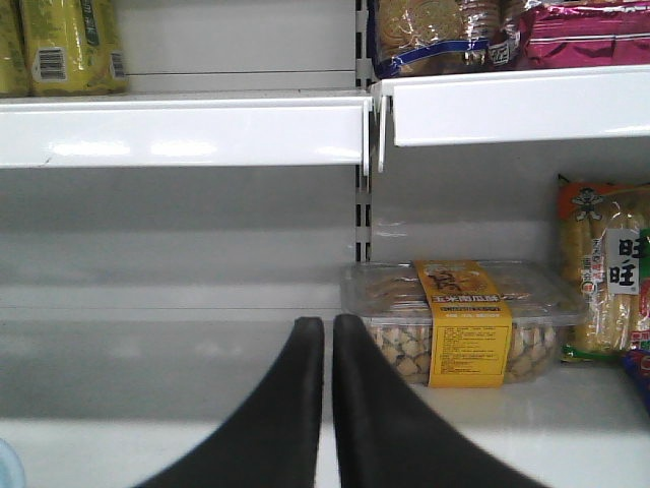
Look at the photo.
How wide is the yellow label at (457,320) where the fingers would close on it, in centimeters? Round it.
7
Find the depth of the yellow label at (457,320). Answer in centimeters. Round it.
47
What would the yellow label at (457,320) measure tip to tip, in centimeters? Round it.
15
